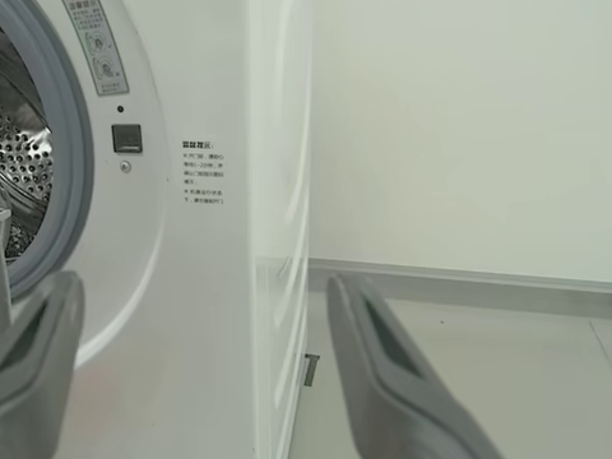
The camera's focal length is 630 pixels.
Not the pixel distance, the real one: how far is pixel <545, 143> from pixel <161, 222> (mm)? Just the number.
645
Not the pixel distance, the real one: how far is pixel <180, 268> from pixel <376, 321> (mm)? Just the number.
374
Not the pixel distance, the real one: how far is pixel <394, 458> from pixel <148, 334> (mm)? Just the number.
429
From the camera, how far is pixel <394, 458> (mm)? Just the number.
82
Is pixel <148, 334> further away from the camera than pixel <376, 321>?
yes
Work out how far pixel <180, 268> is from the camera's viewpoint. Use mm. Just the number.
456
